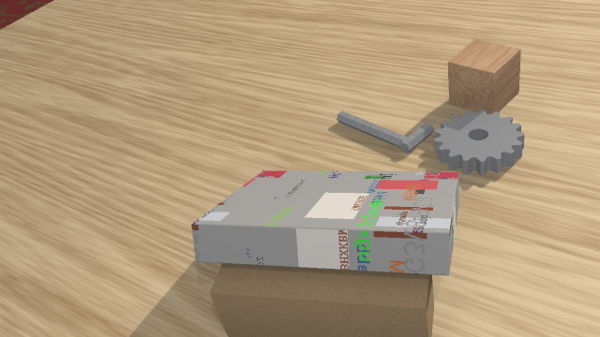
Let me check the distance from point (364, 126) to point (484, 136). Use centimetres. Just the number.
8.5

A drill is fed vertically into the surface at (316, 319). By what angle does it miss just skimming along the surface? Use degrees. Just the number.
0

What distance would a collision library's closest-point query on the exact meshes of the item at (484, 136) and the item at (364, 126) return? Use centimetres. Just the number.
0.5

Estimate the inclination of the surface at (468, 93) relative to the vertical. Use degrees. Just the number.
0

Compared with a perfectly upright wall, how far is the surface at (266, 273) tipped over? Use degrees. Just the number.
90

